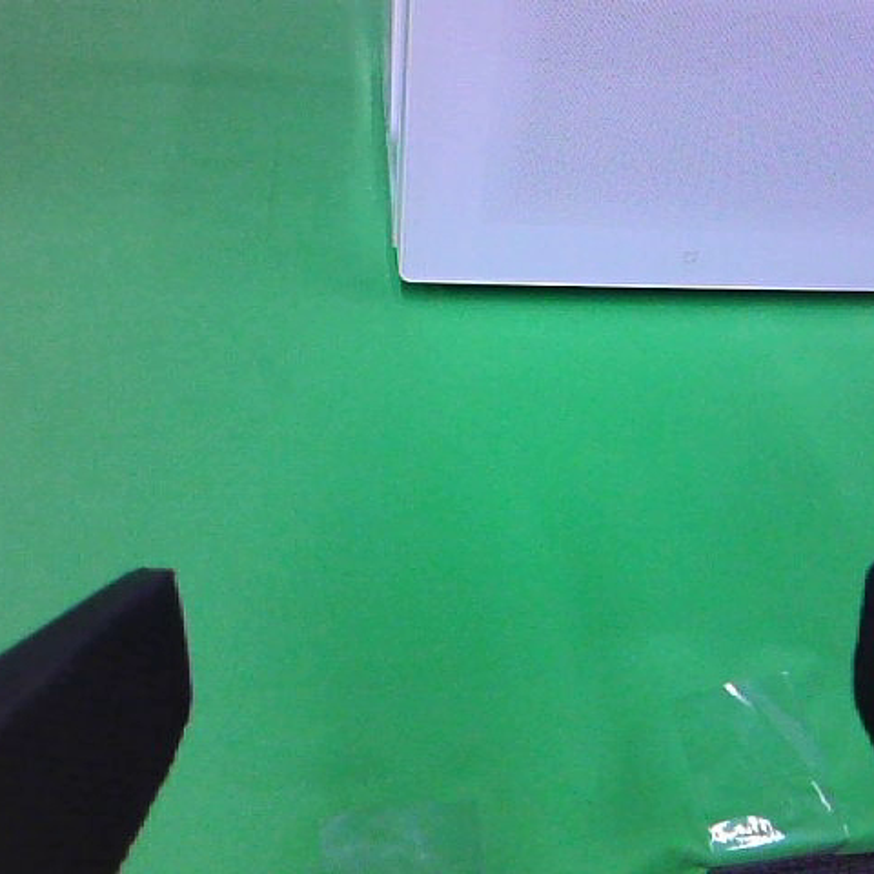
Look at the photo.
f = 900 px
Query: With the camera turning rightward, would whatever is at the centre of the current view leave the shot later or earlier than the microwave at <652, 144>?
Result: earlier
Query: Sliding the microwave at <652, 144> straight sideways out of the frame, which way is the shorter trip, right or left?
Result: right
